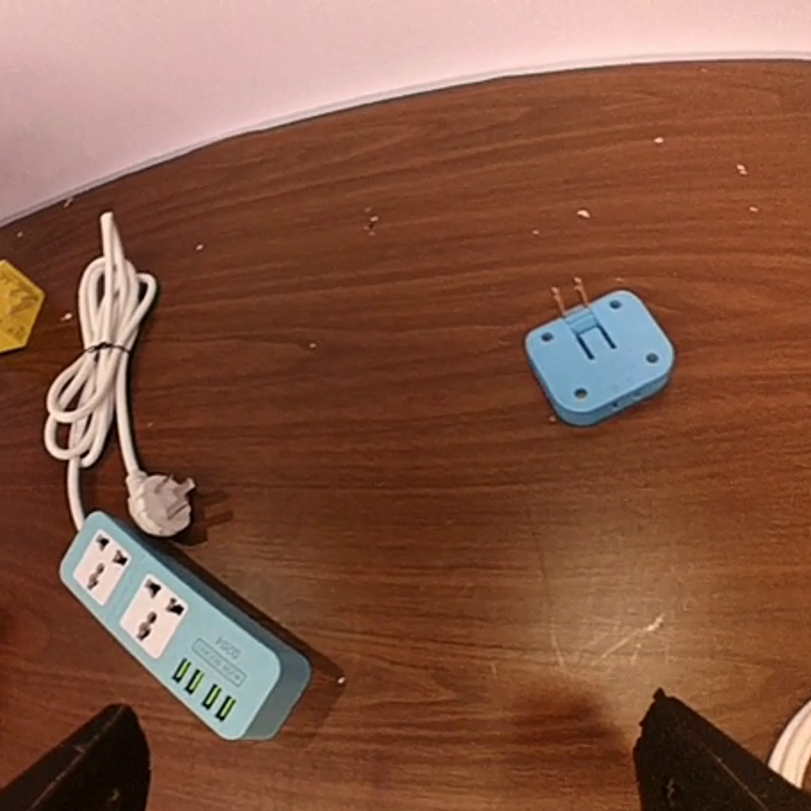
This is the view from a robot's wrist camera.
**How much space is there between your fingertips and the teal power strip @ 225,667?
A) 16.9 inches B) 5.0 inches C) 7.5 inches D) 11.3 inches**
C)

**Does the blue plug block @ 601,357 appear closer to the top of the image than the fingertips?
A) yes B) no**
A)

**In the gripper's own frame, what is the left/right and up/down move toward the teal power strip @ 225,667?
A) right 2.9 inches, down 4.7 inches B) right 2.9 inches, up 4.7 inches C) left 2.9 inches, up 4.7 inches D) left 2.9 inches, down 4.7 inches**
D)

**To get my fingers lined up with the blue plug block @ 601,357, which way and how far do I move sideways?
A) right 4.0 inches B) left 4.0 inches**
A)

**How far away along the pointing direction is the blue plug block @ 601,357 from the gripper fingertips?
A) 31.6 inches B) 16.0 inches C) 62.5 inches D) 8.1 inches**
D)

